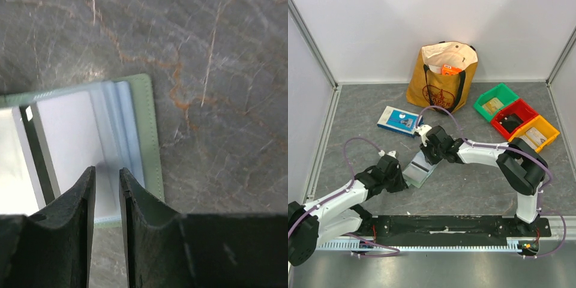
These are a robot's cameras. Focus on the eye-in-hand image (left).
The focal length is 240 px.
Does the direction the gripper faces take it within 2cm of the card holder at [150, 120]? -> no
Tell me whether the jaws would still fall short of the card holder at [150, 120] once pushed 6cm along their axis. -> no
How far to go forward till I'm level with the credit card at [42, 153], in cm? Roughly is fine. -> 2cm
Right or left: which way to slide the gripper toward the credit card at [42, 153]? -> left
